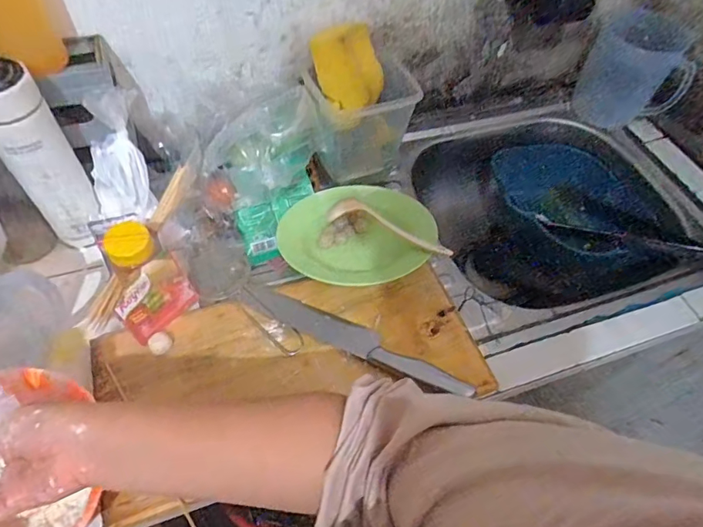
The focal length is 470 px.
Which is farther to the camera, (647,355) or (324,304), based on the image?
(647,355)

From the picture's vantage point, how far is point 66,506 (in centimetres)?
43.1

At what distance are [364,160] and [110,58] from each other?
33.6 cm

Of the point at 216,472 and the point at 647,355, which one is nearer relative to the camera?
the point at 216,472

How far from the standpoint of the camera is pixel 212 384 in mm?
488

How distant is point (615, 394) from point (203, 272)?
0.997 meters

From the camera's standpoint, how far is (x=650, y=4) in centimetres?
73.3

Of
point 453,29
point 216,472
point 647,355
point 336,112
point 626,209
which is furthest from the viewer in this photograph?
point 647,355

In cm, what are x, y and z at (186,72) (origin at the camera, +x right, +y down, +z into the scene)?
(-21.0, -24.4, 60.1)

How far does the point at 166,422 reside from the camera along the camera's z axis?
0.342m

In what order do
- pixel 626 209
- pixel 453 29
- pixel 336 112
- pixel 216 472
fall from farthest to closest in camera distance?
pixel 626 209, pixel 453 29, pixel 336 112, pixel 216 472

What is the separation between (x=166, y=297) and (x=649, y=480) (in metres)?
0.457

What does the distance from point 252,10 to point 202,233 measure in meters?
0.281

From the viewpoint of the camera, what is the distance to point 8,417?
333 mm

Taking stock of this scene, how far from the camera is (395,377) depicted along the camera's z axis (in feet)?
1.615

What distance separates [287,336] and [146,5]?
407 millimetres

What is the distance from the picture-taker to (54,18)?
499 mm

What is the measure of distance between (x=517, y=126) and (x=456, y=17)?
0.258 meters

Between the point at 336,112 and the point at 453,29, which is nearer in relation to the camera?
the point at 336,112

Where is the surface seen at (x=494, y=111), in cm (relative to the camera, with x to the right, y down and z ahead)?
(24.8, -26.4, 81.4)

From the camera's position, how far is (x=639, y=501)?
0.579 ft

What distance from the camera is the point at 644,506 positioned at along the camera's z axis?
173mm

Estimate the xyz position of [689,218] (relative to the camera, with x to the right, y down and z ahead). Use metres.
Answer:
(0.489, -0.065, 0.680)
